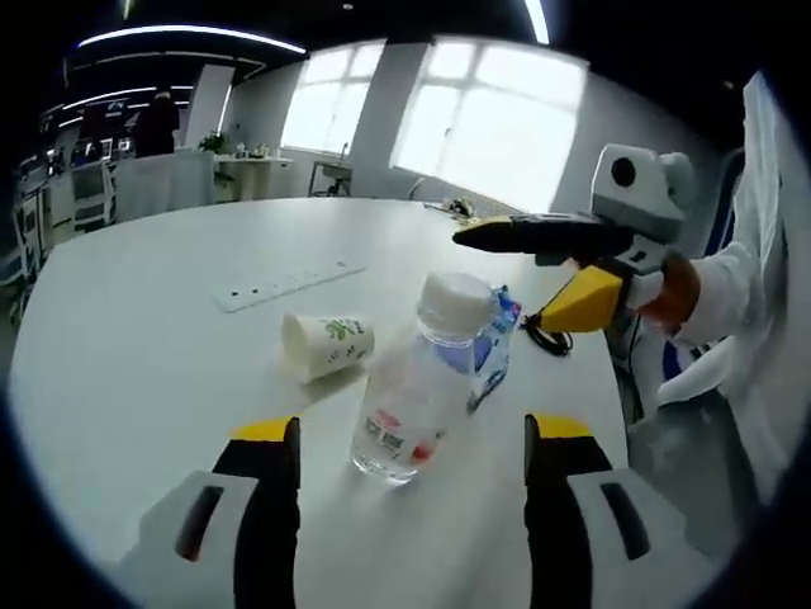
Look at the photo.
Question: Compared with the paper cup, is the white cap at <454, 301> closer to the camera or farther from it?
Answer: closer

Question: Which side is the white cap at <454, 301> on compared to the paper cup in the image, right or left?
Answer: right

Question: As the image shows it, is the white cap at <454, 301> left or right of the long white power strip?
Answer: right

Question: In comparison to the long white power strip, how is the white cap at <454, 301> placed relative to the camera: farther or closer?
Answer: closer

Question: In this gripper camera view, is the white cap at <454, 301> narrow enough to fit between fingers that open to 0.5 inches? Return a boolean.
Answer: false

